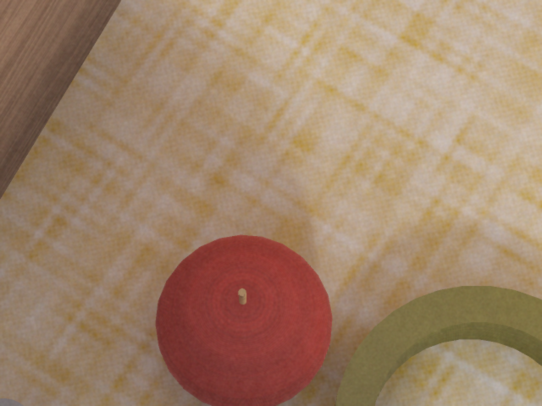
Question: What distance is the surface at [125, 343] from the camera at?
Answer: 53.1 cm.

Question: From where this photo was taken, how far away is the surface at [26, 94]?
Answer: 52.6 cm.

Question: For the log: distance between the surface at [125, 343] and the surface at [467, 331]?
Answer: 12.4 cm.

